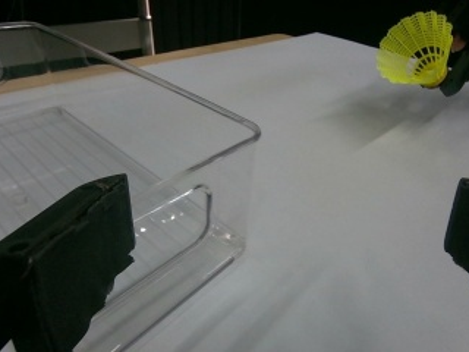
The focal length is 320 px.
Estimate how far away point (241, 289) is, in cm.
16.6
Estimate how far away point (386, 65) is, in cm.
29.4
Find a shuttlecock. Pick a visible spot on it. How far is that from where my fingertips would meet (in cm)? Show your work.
Where the fingertips would meet: pixel (286, 197), depth: about 11.4 cm
Shuttlecock: pixel (418, 49), depth: about 28.0 cm
Ahead = object depth - fingertip depth = 28.0 - 11.4 = 16.6 cm
Right of the fingertips: about 13.1 cm
Down from the fingertips: about -12.0 cm
Straight-line distance = sqrt(ahead^2 + right^2 + down^2) = sqrt(16.6^2 + 13.1^2 + (-12.0)^2) = 24.3 cm
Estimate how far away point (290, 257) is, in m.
0.186
